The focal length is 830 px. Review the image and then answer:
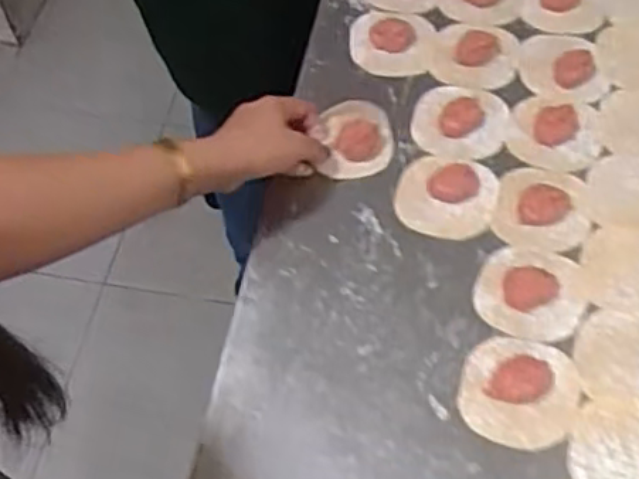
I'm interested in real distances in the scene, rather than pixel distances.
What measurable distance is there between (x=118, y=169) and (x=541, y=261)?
32.6cm

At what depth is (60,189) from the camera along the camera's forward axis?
0.494m

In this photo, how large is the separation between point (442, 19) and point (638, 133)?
0.207 meters

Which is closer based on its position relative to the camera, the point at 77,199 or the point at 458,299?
the point at 77,199

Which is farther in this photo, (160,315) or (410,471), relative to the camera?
(160,315)

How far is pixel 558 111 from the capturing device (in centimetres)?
70.3

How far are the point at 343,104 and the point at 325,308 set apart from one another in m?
0.179

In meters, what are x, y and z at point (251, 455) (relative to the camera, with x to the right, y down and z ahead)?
(-0.047, 0.149, 0.574)

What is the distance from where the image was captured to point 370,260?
2.144ft

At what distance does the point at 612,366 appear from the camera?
0.593 m

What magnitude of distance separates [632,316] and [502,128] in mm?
193

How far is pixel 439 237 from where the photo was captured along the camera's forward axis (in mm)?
663

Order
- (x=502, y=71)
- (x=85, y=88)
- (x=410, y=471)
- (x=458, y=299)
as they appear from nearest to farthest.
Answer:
(x=410, y=471) < (x=458, y=299) < (x=502, y=71) < (x=85, y=88)

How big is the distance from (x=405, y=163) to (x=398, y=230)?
64 millimetres

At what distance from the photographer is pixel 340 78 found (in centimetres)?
76.5

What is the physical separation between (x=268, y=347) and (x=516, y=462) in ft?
0.632

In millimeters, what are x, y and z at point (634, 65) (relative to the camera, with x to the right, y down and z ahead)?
(281, -155, 742)

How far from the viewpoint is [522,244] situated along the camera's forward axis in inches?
25.68

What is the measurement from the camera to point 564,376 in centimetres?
58.9

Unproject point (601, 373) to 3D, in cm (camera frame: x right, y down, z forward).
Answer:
(20.1, 9.5, 59.1)

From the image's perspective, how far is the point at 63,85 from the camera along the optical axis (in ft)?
6.458

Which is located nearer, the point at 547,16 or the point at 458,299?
the point at 458,299

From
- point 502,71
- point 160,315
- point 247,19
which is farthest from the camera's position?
point 160,315
